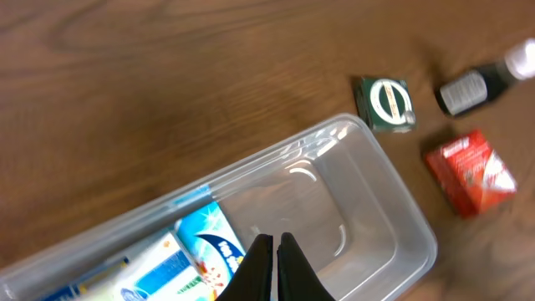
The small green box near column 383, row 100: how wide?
63 mm or so.
